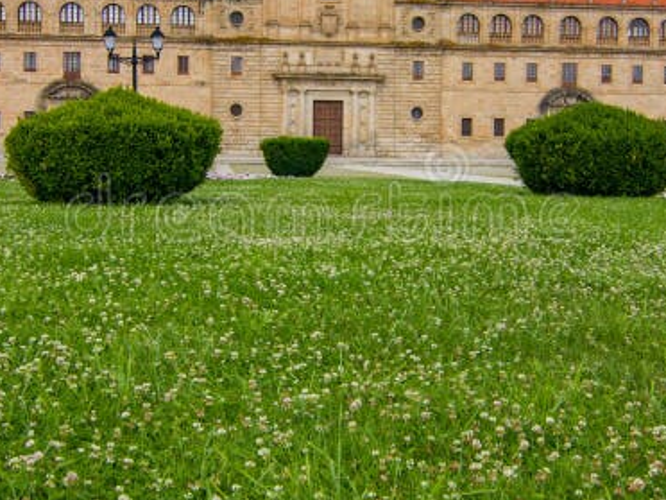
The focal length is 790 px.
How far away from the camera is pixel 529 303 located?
6.44 meters

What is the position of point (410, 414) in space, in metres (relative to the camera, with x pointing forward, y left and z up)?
(4.04, -0.39, -0.82)

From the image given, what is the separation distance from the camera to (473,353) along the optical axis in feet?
16.4

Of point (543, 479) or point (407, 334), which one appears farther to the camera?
point (407, 334)

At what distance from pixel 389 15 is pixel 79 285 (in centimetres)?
5148

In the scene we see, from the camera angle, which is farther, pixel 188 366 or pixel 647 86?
pixel 647 86

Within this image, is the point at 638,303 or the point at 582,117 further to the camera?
the point at 582,117

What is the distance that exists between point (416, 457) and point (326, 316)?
7.82 ft

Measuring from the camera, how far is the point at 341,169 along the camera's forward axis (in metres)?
39.3

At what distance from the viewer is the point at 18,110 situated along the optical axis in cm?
5426

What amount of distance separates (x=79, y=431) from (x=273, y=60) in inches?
2069

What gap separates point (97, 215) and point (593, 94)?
52.1 m

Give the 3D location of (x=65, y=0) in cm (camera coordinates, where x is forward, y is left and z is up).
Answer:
(5438, 1886, 1757)

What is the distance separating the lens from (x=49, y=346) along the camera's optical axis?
504 centimetres

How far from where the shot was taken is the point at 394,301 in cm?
642

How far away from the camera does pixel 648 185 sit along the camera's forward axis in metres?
19.2

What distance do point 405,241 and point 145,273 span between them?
368 cm

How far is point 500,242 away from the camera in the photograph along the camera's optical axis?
984cm

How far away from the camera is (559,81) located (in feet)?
188

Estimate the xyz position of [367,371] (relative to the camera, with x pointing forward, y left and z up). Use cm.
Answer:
(475, -21, -72)

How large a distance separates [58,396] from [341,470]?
1.71m

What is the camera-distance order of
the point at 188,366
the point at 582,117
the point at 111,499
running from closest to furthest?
the point at 111,499
the point at 188,366
the point at 582,117

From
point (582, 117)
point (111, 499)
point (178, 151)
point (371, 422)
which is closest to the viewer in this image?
point (111, 499)
